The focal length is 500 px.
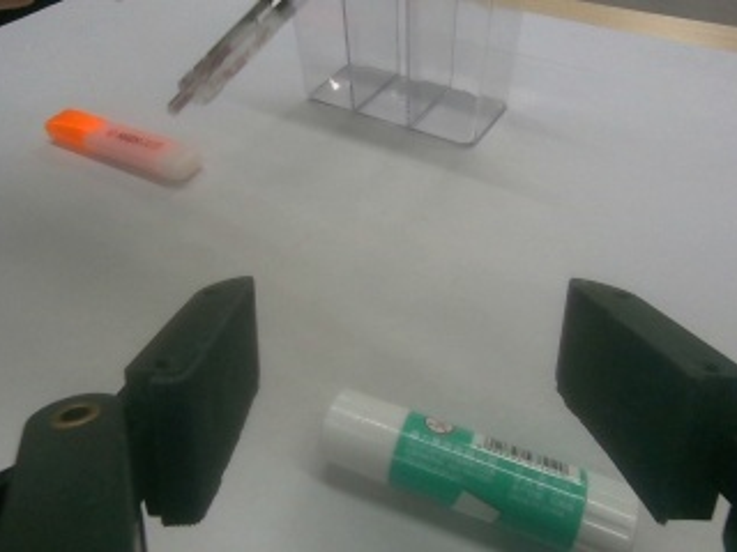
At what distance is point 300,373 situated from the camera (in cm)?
20.5

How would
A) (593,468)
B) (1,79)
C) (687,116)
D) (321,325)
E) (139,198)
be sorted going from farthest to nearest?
(1,79), (687,116), (139,198), (321,325), (593,468)

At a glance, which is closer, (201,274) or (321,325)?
(321,325)

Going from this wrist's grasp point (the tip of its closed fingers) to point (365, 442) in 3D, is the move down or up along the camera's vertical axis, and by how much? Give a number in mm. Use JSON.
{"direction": "down", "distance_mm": 47}

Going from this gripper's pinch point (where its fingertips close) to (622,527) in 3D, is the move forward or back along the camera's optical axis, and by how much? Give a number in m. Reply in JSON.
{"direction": "forward", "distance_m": 0.025}

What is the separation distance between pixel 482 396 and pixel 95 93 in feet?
1.168

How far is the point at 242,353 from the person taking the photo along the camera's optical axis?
88 millimetres

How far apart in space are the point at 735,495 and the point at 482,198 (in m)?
0.216

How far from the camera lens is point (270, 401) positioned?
19.8 cm

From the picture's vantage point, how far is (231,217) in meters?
0.271

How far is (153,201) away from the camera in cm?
28.3

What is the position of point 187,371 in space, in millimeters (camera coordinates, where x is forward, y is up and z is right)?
(65, -13, -24)

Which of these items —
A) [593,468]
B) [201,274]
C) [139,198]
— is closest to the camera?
[593,468]

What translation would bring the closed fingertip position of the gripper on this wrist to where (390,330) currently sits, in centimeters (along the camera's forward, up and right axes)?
(10.5, -1.7, 0.2)

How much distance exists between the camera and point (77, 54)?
41.5 centimetres

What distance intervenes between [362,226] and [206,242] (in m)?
0.082

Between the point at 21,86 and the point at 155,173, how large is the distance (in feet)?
0.625

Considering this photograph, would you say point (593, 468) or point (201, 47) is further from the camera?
point (201, 47)

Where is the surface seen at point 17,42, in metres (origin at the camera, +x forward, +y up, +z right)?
(0.436, 0.207, -0.311)

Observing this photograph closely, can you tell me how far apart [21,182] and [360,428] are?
0.273 metres

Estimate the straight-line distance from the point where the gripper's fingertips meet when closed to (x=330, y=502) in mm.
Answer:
95

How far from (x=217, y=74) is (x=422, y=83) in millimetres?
130

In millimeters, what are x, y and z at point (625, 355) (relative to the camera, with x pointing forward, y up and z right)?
(81, -13, 41)

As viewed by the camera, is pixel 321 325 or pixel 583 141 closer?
pixel 321 325

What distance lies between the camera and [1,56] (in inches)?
16.51

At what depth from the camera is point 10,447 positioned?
0.623ft

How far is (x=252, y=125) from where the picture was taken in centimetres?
33.0
